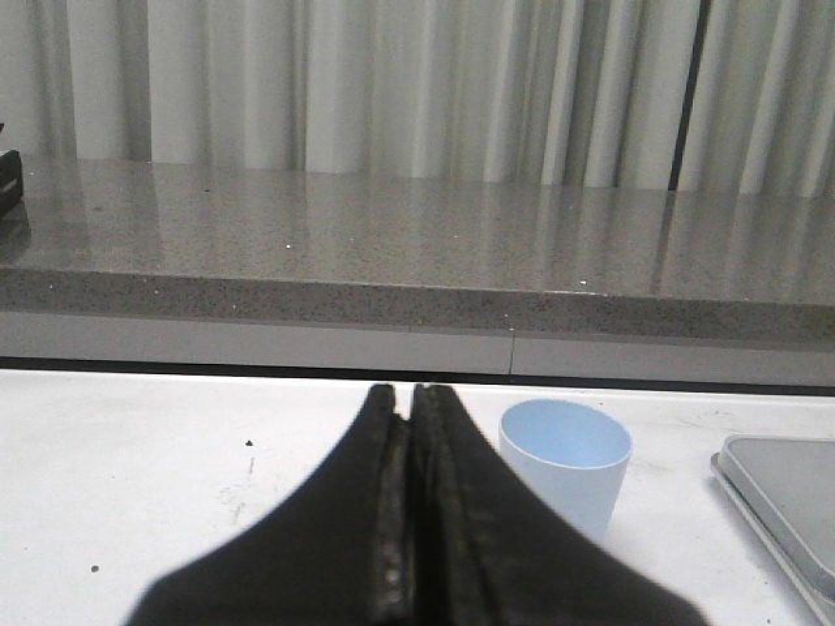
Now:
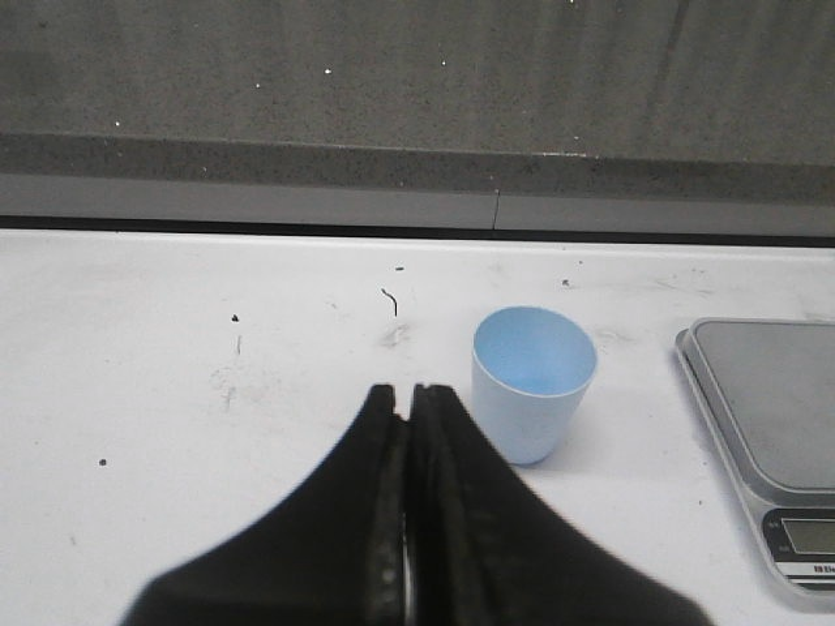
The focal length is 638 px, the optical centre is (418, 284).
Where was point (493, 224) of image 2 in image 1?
[510, 369]
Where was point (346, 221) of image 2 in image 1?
[364, 363]
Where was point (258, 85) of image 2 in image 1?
[289, 245]
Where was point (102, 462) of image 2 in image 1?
[94, 568]
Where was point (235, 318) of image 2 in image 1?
[249, 443]
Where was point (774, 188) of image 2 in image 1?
[781, 329]
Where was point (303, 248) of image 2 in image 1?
[321, 387]
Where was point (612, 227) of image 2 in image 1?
[628, 373]
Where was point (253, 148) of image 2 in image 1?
[282, 285]
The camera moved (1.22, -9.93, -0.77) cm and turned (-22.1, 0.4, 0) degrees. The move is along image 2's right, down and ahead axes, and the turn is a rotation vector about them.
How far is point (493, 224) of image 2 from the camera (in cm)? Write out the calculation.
Same point in image 1: (510, 369)
Lens distortion: small
Without the rotation = (510, 369) rotated by (22.1, -0.4, 0) degrees = (508, 119)
Disparity in y = 119 - 224 = -105 px
Pixels from centre = 119 - 284 = -165 px
Depth = (focal length × move down - pixels from centre × move ahead) / disparity = (638 × (-9.93) - (-165) × (-0.77)) / (-105) = (-6335.34 - 127.05) / (-105) = -6462.39 / (-105) = 61.5 cm
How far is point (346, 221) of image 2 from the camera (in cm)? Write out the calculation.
Same point in image 1: (364, 363)
Lens distortion: small
Without the rotation = (364, 363) rotated by (22.1, -0.4, 0) degrees = (358, 113)
Disparity in y = 113 - 221 = -108 px
Pixels from centre = 113 - 284 = -171 px
Depth = (focal length × move down - pixels from centre × move ahead) / disparity = (638 × (-9.93) - (-171) × (-0.77)) / (-108) = (-6335.34 - 131.67) / (-108) = -6467.01 / (-108) = 59.9 cm
